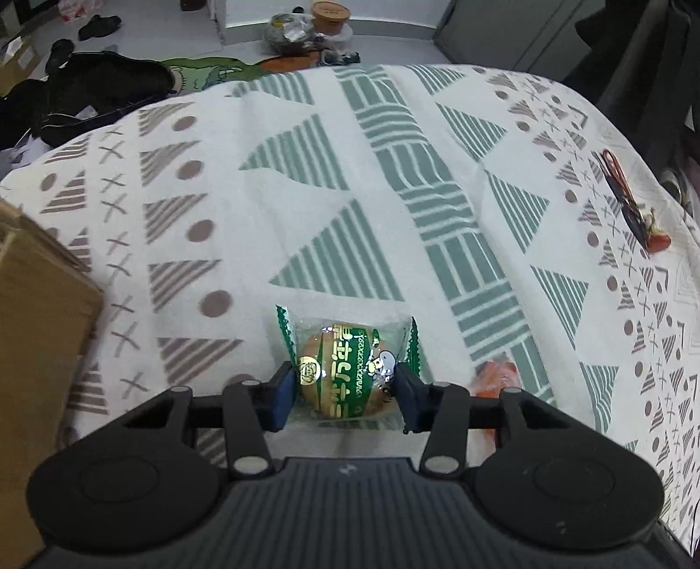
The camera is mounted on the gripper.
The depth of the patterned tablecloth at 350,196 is 8.0in.
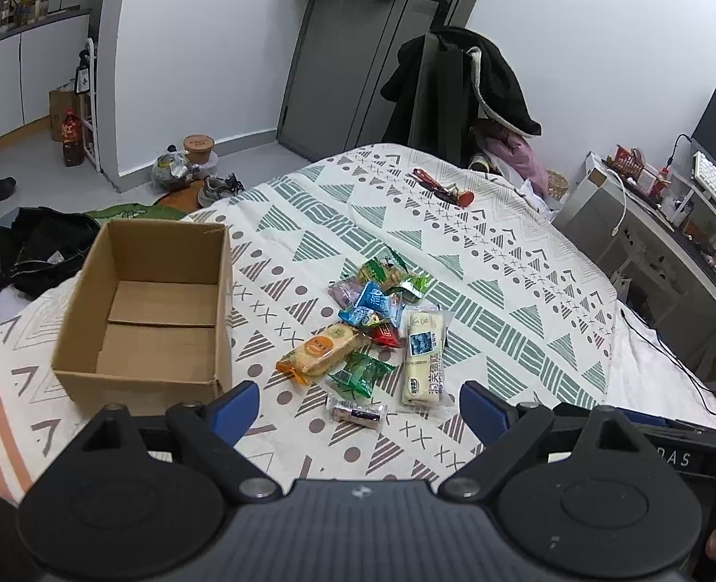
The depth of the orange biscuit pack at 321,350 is 14.4in.
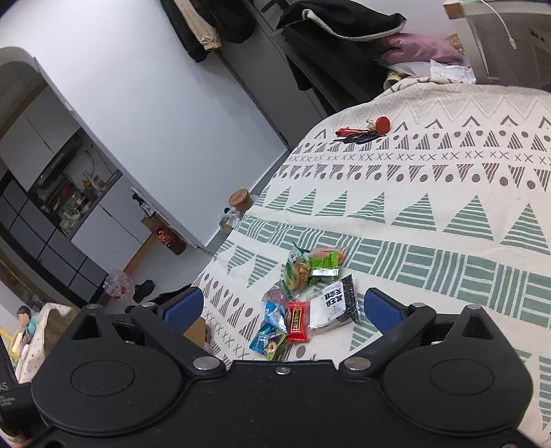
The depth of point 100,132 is 40.7in.
